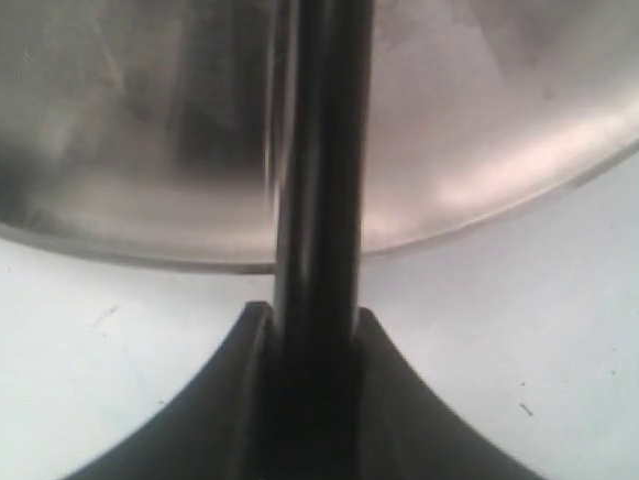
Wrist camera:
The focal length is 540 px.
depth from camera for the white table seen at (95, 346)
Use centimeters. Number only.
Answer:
13.8
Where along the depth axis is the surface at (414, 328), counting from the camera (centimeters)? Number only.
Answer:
15.0
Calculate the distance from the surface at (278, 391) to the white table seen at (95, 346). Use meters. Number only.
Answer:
0.060
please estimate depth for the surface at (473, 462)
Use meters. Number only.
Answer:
0.066
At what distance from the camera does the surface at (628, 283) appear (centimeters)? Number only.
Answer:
15.3
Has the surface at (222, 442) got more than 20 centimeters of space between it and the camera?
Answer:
No
